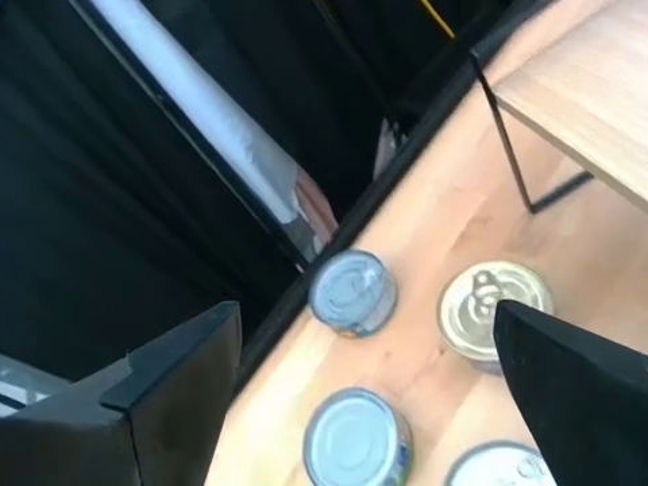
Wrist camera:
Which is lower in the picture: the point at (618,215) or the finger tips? The finger tips are lower in the picture.
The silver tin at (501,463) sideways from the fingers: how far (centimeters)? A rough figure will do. Estimate: 11 cm to the right.
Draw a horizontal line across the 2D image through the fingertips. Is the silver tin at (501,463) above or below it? In the 2D image, the silver tin at (501,463) is below the fingertips.
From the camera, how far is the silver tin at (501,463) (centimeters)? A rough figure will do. About 29 cm from the camera.
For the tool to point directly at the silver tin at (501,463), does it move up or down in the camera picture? Move down in the image.
